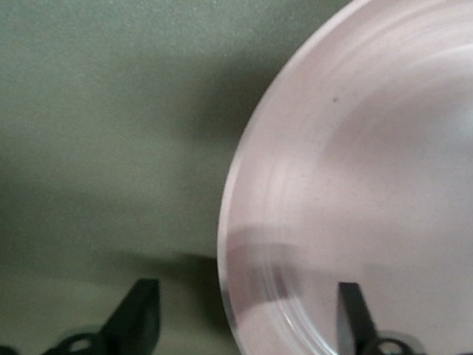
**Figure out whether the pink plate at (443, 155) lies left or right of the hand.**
right

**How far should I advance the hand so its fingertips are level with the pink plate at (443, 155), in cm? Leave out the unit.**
0.8

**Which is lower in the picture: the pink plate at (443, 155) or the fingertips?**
the fingertips

